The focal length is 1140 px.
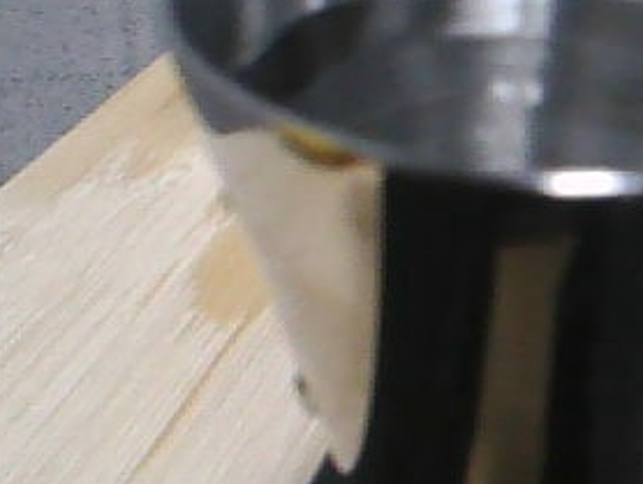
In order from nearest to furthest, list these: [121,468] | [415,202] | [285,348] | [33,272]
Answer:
1. [415,202]
2. [121,468]
3. [285,348]
4. [33,272]

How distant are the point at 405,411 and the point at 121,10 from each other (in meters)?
0.36

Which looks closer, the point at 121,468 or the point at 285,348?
the point at 121,468

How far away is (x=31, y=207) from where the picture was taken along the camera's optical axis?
0.27 meters

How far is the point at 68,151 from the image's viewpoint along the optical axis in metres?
0.28

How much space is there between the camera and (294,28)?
0.286 ft

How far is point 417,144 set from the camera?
0.300ft

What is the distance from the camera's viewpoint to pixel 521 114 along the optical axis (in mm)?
92

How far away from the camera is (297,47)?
8.7cm

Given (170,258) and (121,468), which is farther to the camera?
(170,258)

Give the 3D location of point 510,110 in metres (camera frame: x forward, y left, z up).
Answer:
(0.092, -0.015, 0.011)

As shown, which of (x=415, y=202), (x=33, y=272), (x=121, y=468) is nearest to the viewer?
(x=415, y=202)

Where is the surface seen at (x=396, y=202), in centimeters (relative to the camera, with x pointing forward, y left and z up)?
(5.5, -0.4, 0.2)

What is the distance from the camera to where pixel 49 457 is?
20.3 cm

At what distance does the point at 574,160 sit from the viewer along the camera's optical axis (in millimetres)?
91

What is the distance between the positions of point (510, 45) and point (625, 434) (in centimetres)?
3.9

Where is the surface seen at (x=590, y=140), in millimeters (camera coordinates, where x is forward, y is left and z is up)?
(90, -22, 8)

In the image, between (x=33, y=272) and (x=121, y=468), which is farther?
(x=33, y=272)

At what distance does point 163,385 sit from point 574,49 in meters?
0.14

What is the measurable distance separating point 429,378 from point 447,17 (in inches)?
1.55

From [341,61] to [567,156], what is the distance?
2.0 centimetres

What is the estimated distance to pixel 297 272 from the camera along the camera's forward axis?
6.5 cm

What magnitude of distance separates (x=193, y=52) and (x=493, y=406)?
0.090ft
